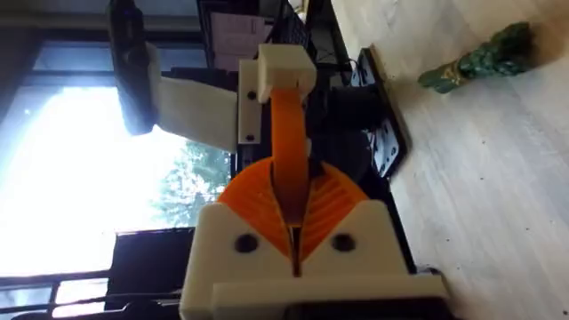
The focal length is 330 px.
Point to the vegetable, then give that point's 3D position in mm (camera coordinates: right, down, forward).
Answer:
(480, 58), at (138, -70, 235)

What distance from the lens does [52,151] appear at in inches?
110.76

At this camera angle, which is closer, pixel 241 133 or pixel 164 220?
pixel 241 133

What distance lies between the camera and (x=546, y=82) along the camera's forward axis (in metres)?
0.217

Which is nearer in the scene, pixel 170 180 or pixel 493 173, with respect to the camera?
pixel 493 173

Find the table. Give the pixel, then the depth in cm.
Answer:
[498, 196], 25.7 cm

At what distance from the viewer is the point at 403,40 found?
40.1 cm

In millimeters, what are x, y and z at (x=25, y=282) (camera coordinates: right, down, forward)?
(-1770, 852, 2189)

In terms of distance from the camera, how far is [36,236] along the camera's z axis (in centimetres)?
241.3

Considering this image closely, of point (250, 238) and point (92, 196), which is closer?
point (250, 238)

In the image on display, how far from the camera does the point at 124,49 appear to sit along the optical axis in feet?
0.997

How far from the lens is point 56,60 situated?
324.5 cm

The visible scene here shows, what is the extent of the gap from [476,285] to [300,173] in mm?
217

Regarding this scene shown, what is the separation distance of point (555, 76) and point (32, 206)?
319.6 centimetres

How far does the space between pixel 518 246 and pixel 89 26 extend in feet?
12.535

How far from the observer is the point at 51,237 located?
2438 millimetres

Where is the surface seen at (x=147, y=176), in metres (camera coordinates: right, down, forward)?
(-1.273, 0.188, 2.932)

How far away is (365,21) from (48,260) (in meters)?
2.779

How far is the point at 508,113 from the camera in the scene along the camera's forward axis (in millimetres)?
247
